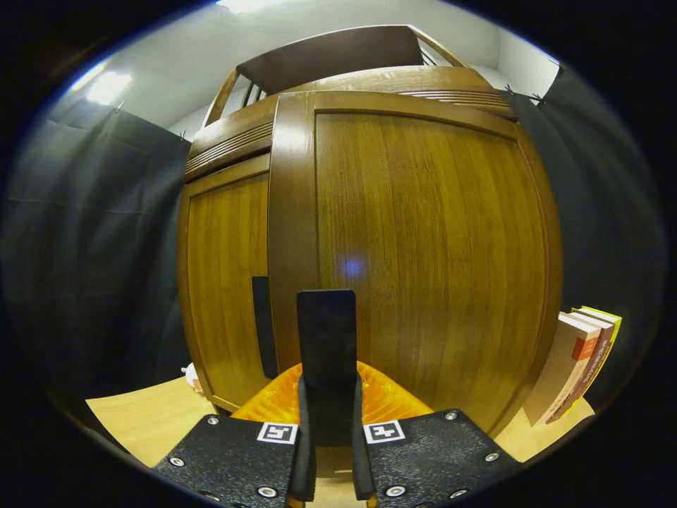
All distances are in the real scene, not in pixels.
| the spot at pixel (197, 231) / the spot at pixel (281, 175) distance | 23.6 cm. |
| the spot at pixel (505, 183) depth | 16.8 cm. |
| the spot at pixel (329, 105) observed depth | 17.6 cm. |
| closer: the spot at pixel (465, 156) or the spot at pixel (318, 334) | The spot at pixel (318, 334). |
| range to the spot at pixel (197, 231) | 31.9 cm. |
